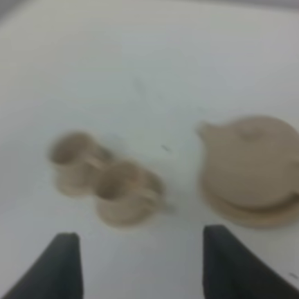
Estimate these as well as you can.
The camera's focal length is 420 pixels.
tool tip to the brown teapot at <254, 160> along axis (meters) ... 0.210
